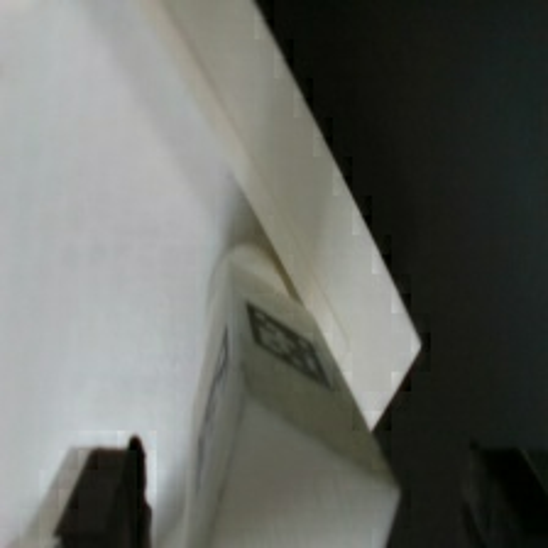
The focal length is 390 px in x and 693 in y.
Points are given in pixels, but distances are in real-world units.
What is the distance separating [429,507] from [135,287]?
0.145 metres

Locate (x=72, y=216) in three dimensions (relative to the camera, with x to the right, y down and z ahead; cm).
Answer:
(-7.8, -1.1, 14.7)

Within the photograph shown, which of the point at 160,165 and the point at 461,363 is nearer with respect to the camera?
the point at 160,165

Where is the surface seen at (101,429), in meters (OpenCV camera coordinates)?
(-0.072, 0.037, 0.158)

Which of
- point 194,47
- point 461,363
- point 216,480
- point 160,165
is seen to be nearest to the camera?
point 216,480

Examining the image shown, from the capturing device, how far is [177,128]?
0.149m

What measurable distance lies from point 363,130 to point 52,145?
120mm

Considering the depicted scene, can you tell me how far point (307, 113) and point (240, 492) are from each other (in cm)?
8.0

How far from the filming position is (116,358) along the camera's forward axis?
0.509 ft

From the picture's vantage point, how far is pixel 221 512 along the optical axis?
0.067 m

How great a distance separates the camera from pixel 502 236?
0.174 metres

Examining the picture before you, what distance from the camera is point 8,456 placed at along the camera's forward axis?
0.153 m

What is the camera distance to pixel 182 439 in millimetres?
163

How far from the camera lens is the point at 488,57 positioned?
0.164 meters

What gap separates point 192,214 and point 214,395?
0.070 metres

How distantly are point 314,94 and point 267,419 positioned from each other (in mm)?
105

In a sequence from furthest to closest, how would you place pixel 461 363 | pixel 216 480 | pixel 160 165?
1. pixel 461 363
2. pixel 160 165
3. pixel 216 480

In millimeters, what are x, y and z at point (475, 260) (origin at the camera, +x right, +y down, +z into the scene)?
(88, -2, 173)

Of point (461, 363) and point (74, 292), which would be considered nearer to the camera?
point (74, 292)

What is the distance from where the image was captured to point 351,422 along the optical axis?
0.273 feet

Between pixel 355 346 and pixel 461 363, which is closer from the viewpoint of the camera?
pixel 355 346

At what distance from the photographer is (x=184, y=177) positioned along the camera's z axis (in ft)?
0.495

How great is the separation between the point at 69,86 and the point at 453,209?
0.157 metres
